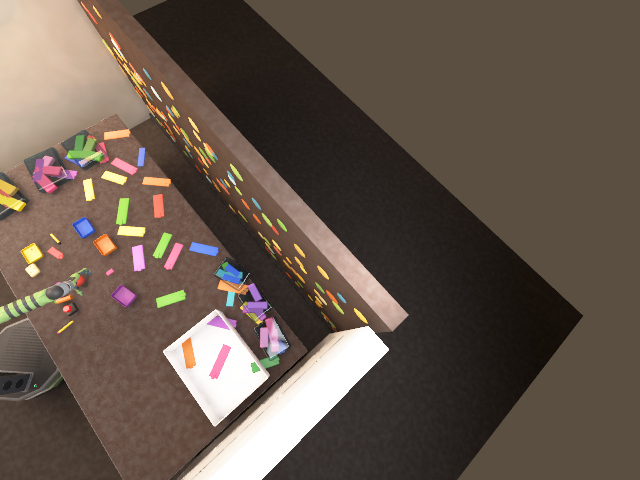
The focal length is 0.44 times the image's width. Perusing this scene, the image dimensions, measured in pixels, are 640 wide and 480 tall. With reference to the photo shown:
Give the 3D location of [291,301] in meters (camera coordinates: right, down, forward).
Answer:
(-0.280, 0.604, 2.886)

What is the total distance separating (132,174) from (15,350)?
5.569 ft

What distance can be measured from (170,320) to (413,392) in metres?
2.174

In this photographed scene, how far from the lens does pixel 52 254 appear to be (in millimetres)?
2138

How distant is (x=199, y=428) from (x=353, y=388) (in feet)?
4.432

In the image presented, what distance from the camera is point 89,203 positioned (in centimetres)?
229.0

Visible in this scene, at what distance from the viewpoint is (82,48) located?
2534 millimetres

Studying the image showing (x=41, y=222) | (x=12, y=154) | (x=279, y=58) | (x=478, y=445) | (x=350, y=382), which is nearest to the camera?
(x=350, y=382)

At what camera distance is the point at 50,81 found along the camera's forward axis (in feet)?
8.382

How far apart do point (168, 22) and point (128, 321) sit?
406.1 cm

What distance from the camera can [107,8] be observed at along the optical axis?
5.499ft

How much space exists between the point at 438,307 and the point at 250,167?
94.84 inches

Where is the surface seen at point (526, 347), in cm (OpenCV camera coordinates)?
(203.1, 105.7, 289.0)

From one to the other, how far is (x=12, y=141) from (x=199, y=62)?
85.25 inches

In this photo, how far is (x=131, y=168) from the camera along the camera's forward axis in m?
2.396

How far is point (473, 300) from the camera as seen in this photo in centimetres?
300.7

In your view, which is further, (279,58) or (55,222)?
(279,58)

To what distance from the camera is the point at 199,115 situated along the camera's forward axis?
1.483m

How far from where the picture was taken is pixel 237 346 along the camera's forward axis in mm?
2022

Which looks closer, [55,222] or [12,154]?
[55,222]

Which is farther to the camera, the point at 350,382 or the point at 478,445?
the point at 478,445

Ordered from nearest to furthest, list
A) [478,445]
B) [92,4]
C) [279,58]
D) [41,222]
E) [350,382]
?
[350,382] → [92,4] → [41,222] → [478,445] → [279,58]

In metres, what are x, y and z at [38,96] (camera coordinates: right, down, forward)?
(-2.469, -1.258, 2.577)
